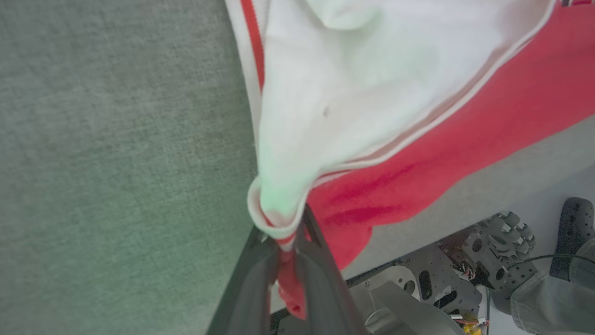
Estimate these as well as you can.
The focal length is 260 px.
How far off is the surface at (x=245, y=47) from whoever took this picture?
Around 9.1 cm
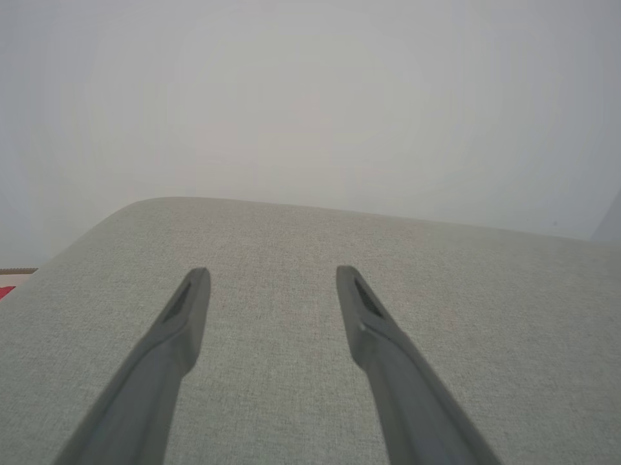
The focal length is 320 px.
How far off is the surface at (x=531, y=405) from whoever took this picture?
Around 24.9 cm
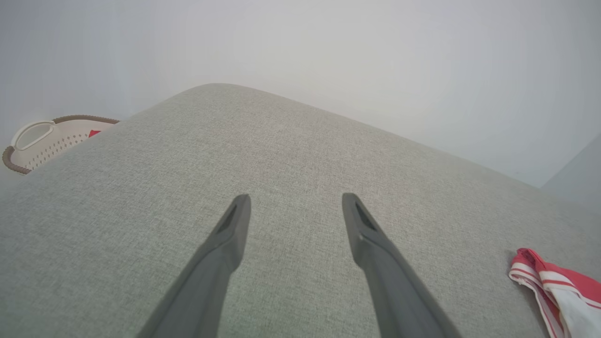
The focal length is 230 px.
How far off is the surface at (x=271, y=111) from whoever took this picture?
Around 40.0 cm
